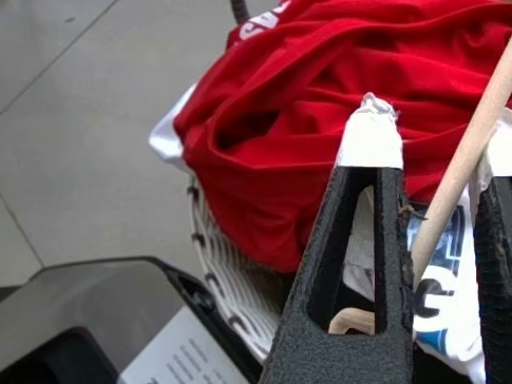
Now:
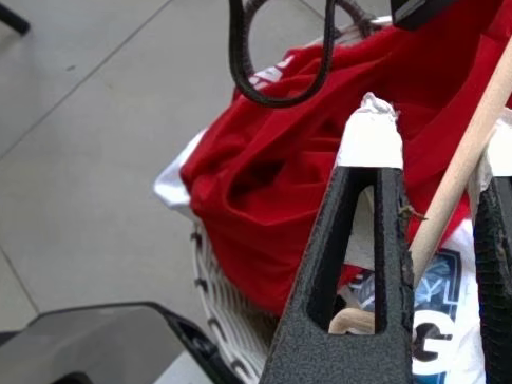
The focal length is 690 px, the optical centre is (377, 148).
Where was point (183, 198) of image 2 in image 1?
[177, 150]
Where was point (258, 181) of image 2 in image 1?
[252, 132]
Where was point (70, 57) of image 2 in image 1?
[68, 8]
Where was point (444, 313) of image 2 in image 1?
[447, 269]
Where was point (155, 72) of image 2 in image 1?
[155, 23]
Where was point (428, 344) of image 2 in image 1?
[429, 300]
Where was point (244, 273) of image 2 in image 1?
[239, 227]
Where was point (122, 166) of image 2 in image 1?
[122, 119]
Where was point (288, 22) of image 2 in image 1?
out of view
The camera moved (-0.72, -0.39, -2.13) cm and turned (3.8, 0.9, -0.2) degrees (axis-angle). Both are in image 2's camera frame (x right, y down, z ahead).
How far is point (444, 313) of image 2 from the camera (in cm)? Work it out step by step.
Same point in image 1: (447, 269)
Lens distortion: small
Corrected for the turn = (447, 269) rotated by (-3.8, -0.9, 0.2) degrees = (436, 317)
Parallax in x = 436 − 444 = -8 px, too small to triangulate
Depth ≈ 47.9 cm
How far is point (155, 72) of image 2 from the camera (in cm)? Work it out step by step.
Same point in image 1: (155, 23)
Lens distortion: small
Corrected for the turn = (155, 23) rotated by (-3.8, -0.9, 0.2) degrees = (146, 68)
Parallax in x = 146 − 155 = -9 px, too small to triangulate
Depth ≈ 112.3 cm
